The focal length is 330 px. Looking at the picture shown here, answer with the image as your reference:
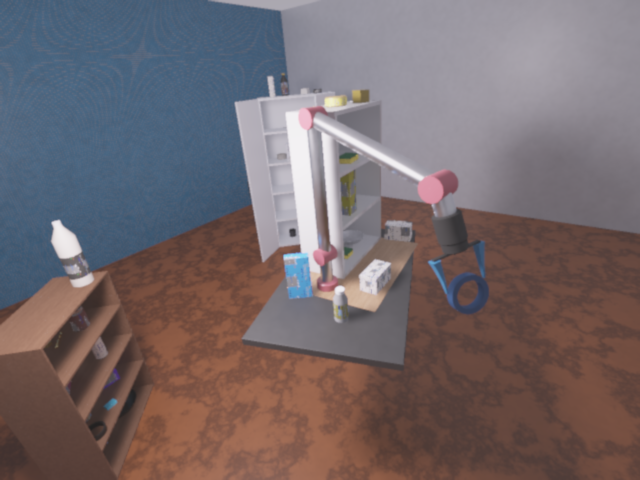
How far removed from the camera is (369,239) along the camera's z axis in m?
1.66

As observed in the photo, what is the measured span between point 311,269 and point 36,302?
1214mm

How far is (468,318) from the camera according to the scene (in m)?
2.32

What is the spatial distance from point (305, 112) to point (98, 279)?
4.285 ft

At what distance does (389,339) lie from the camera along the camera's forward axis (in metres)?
1.04

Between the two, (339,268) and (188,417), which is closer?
(339,268)

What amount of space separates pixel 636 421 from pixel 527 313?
82.1cm

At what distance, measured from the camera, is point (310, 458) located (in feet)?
5.06

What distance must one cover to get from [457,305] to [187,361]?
1893mm

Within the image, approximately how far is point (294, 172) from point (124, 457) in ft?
5.25

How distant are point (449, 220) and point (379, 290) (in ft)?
1.82

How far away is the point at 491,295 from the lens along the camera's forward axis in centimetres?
253.3

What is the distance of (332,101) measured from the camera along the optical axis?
4.097 ft

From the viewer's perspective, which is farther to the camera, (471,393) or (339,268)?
(471,393)

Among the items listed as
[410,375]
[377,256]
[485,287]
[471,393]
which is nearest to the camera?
[485,287]

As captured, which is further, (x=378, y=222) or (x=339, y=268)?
(x=378, y=222)

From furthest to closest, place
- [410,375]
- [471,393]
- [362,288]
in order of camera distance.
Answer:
[410,375] → [471,393] → [362,288]

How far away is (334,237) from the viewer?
4.297 feet

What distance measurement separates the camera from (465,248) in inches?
31.58

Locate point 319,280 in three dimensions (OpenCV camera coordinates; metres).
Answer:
(-0.002, 0.161, 1.316)

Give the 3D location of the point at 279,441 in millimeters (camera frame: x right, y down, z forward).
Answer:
(-199, 991, 1626)

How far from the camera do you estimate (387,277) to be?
1.32 metres

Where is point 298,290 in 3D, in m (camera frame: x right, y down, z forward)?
(-0.082, 0.193, 1.263)
